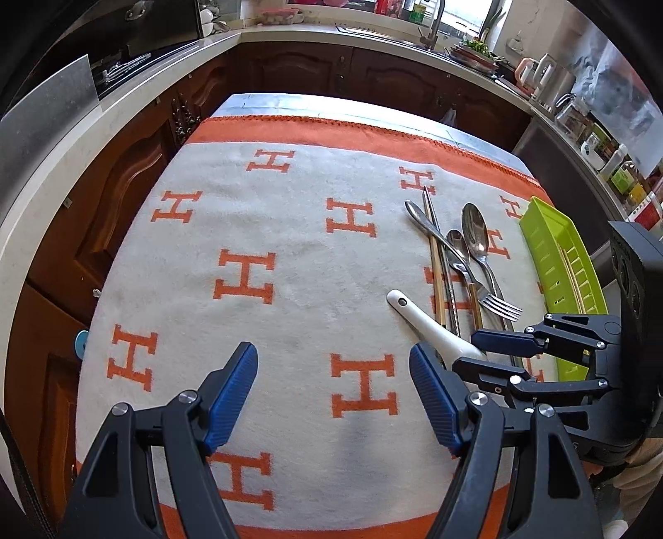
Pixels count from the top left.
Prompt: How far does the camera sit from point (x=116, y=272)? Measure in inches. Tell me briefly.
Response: Close to 6.6 inches.

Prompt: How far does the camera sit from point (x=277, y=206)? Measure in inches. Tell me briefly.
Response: Close to 8.9 inches.

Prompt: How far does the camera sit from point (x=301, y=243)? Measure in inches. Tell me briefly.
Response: Close to 8.3 inches.

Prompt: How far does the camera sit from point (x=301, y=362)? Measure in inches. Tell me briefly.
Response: Close to 6.4 inches.

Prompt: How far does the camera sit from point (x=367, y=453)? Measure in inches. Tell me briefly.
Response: Close to 5.5 inches.

